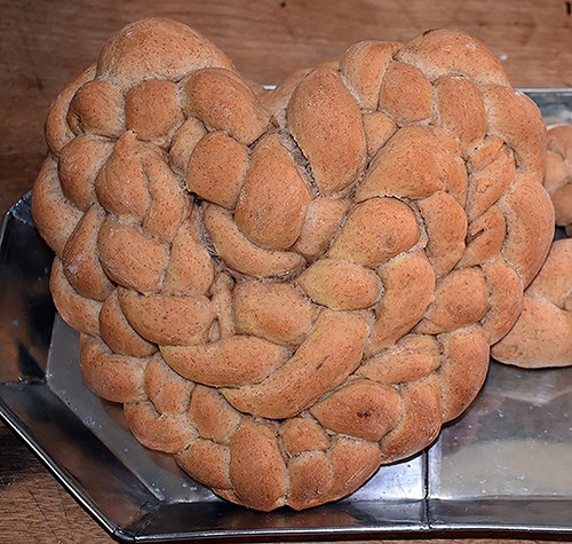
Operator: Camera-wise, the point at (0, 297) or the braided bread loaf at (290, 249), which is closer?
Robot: braided bread loaf at (290, 249)
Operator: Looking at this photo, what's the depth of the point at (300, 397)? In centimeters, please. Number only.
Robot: 83.7
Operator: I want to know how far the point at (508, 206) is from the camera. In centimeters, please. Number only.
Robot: 86.8
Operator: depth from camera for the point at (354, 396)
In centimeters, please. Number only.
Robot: 84.5
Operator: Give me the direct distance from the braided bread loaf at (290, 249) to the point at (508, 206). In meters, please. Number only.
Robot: 0.136
